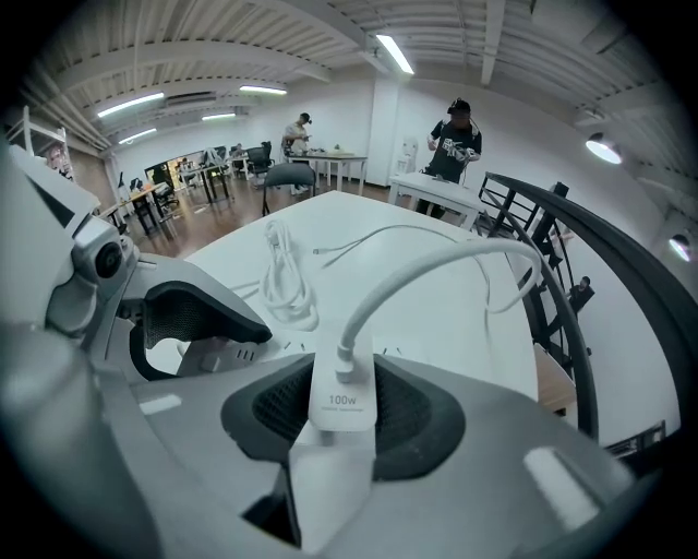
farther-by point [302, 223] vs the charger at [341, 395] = 27.5 centimeters.
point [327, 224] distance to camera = 36.4 centimeters.
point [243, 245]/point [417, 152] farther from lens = Point [417, 152].
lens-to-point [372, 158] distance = 323.2 centimeters.
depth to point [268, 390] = 6.1 centimeters.
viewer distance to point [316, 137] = 340.0 centimeters.
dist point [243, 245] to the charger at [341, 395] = 30.7 centimeters.
